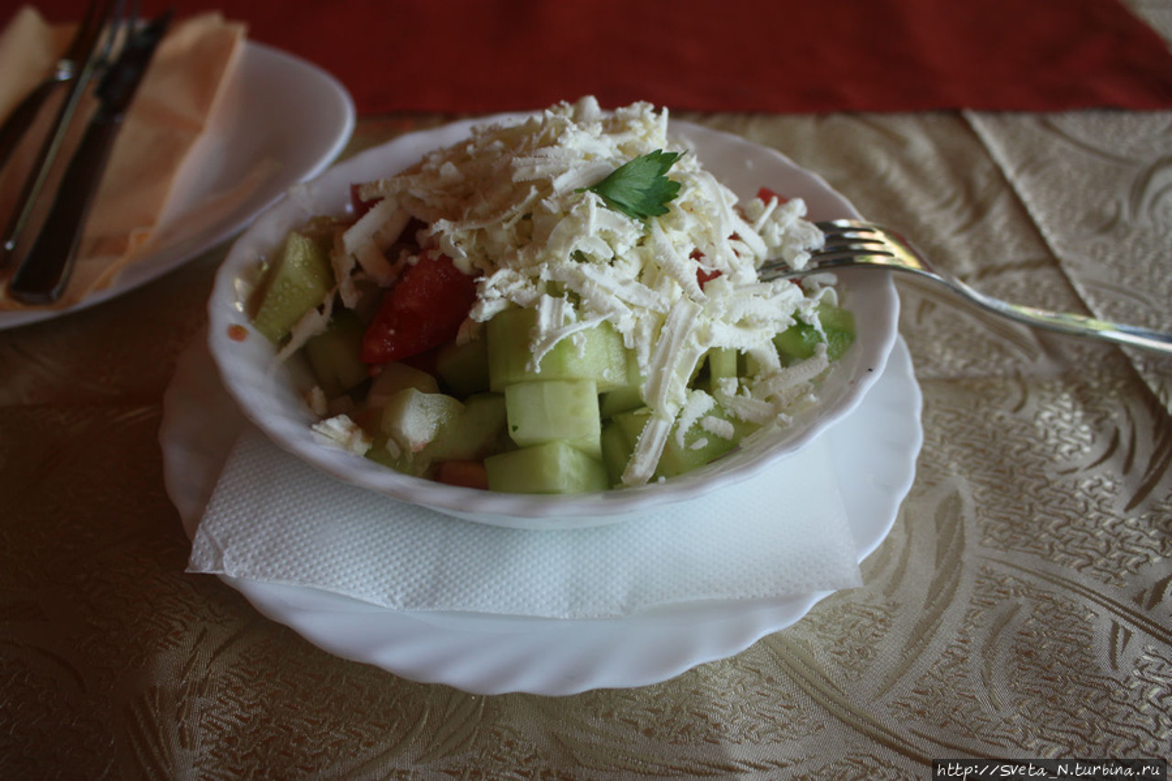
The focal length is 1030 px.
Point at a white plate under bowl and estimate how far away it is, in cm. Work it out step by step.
Position in the image: (545, 643)
Opposite edges: (190, 533), (879, 544)
Size in pixels = √((879 − 190)² + (544 − 533)²) = 689 px
Real size ≈ 15.9 cm
Depth = focal length × real size / size in pixels = 1030 × 15.9 / 689 = 23.8 cm
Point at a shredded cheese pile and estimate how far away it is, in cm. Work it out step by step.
Position in the image: (605, 258)
Opposite edges: (366, 184), (824, 356)
Size in pixels = √((824 − 366)² + (356 − 184)²) = 489 px
Real size ≈ 12.4 cm
Depth = focal length × real size / size in pixels = 1030 × 12.4 / 489 = 26.1 cm
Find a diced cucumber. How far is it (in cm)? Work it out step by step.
Position in the image: (558, 360)
Opposite edges: (488, 346), (626, 361)
Size in pixels = √((626 − 488)² + (361 − 346)²) = 139 px
Real size ≈ 3.3 cm
Depth = focal length × real size / size in pixels = 1030 × 3.3 / 139 = 24.5 cm
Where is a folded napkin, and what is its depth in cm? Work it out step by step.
Position in the image: (523, 562)
Opposite edges: (200, 536), (851, 552)
Size in pixels = √((851 − 200)² + (552 − 536)²) = 651 px
Real size ≈ 15.7 cm
Depth = focal length × real size / size in pixels = 1030 × 15.7 / 651 = 24.8 cm
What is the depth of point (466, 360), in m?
0.265
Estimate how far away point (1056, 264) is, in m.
0.369
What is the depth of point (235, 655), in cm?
24.6
